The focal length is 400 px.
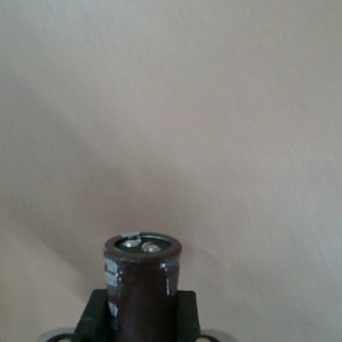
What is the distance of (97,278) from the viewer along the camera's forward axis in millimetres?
198

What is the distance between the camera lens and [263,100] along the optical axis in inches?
7.21

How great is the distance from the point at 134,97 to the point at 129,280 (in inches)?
3.41

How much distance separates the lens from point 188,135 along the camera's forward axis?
186 mm

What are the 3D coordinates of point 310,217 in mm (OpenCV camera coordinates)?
(67, 23, 190)

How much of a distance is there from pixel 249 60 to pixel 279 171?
0.174ft

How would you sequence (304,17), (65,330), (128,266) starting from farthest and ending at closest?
(65,330)
(304,17)
(128,266)

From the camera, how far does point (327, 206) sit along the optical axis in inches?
7.46

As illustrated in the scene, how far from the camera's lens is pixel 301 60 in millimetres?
180

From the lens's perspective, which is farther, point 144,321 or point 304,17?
point 304,17

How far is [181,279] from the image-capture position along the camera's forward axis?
0.197 meters

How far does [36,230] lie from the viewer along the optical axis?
19.5cm

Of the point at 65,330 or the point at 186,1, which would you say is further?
the point at 65,330

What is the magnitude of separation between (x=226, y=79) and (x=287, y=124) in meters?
0.035

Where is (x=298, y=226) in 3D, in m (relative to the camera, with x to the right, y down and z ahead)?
(0.062, 0.027, 0.191)

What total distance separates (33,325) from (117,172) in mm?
93

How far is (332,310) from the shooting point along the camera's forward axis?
7.75 inches

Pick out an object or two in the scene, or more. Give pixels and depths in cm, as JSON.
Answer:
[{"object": "electrolytic capacitor", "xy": [142, 322], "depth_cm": 13.9}]
